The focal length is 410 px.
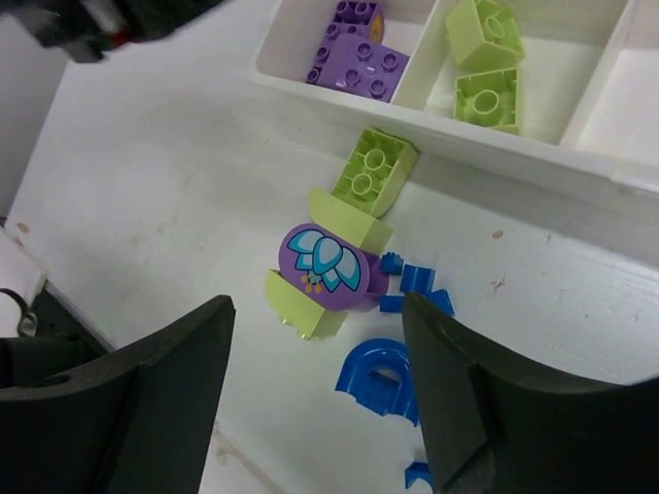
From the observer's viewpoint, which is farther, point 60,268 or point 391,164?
point 60,268

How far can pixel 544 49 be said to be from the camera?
218mm

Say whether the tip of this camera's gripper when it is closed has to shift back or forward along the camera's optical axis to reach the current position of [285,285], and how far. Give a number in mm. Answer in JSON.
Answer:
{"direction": "forward", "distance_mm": 94}

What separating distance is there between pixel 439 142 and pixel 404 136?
1.15 inches

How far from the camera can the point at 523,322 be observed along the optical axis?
8.14 inches

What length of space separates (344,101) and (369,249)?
0.08m

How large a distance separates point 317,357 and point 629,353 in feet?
0.54

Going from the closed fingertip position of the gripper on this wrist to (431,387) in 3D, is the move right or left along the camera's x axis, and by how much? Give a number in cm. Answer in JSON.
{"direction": "right", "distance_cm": 3.1}

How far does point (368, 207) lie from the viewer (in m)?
0.24

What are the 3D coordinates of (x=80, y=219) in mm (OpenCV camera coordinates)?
(-260, -31, 419)

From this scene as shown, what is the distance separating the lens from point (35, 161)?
48.6 centimetres

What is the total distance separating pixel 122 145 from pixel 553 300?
399mm

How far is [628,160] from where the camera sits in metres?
0.19

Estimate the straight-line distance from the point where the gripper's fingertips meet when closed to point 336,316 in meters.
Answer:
0.10

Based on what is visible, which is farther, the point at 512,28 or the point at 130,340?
the point at 130,340

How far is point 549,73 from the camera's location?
214mm

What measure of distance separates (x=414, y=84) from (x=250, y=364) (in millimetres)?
209

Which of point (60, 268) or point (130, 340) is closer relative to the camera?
point (130, 340)

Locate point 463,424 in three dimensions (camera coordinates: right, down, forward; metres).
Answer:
(0.026, 0.035, 0.081)

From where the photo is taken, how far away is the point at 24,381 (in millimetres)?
313

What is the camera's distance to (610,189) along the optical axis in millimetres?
161

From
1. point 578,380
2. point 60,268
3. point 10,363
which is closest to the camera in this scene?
point 578,380

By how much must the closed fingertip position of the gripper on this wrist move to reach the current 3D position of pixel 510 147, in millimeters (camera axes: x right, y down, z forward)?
(76, -60, 12)

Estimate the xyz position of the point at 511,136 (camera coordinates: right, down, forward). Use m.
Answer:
(0.072, -0.046, 0.162)

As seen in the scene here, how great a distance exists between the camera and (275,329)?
280 mm

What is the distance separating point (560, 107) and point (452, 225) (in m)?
0.08

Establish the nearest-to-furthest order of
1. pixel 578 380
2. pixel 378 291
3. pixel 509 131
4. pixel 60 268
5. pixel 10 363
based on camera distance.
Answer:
pixel 578 380 < pixel 509 131 < pixel 378 291 < pixel 10 363 < pixel 60 268
